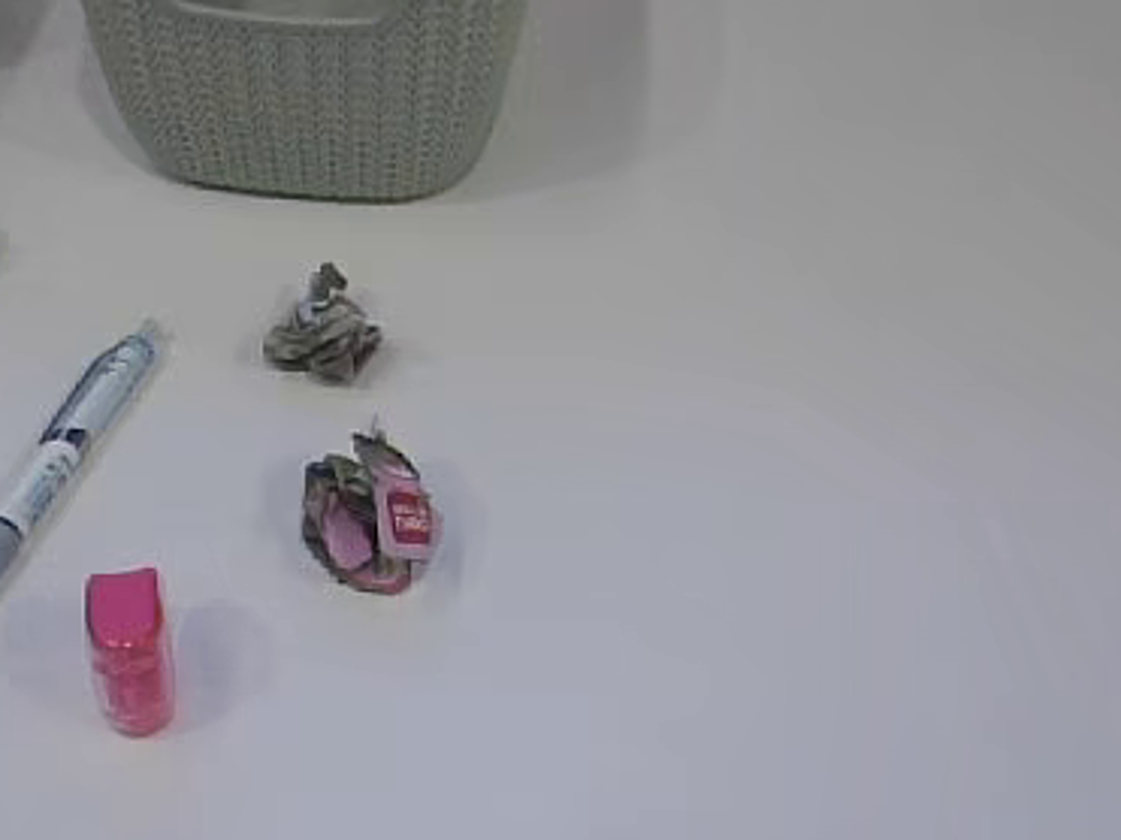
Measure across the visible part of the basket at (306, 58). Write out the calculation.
True span: about 13.7 cm
Opposite edges: (101, 61), (509, 61)
Apparent span = 509 - 101 = 408 px
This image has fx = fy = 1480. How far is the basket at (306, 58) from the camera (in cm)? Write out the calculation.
Depth = focal length * true span / apparent span = 1480 * 13.7 / 408 = 49.7 cm
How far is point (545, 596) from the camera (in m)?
0.419
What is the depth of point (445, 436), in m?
0.459
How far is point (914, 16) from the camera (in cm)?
60.9
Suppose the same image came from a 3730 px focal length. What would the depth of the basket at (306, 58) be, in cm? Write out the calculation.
Depth = focal length * true span / apparent span = 3730 * 13.7 / 408 = 125.2 cm
